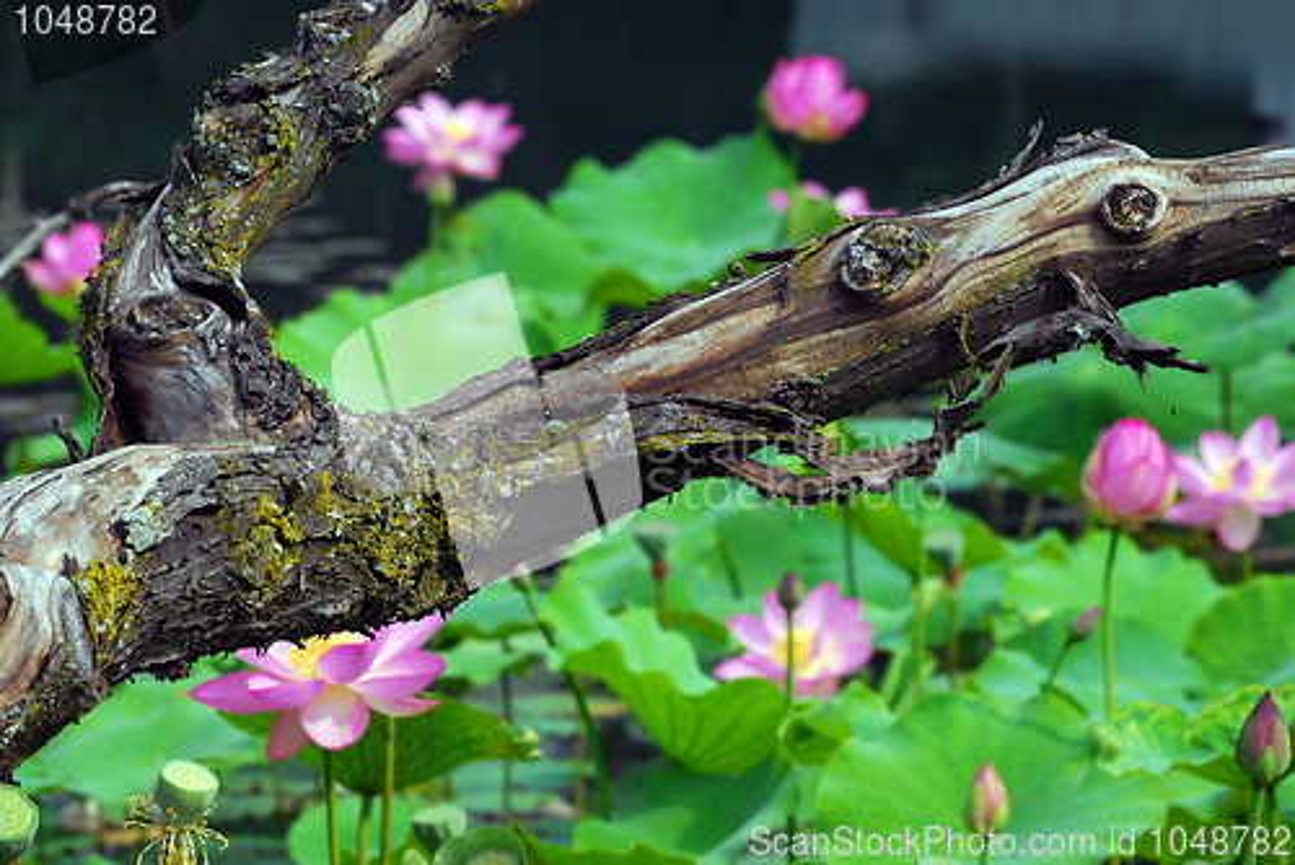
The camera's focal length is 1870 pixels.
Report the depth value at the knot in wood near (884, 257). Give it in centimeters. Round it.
About 128 cm
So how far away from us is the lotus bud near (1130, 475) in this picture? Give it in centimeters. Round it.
About 183 cm
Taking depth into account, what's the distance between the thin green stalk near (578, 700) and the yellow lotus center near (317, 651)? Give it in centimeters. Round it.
About 46 cm
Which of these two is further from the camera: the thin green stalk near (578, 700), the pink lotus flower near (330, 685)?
The thin green stalk
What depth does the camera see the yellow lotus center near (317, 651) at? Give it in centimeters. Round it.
About 142 cm
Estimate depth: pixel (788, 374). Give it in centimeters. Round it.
About 130 cm
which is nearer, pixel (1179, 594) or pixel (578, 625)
Pixel (578, 625)
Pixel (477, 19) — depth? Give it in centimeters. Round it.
About 137 cm
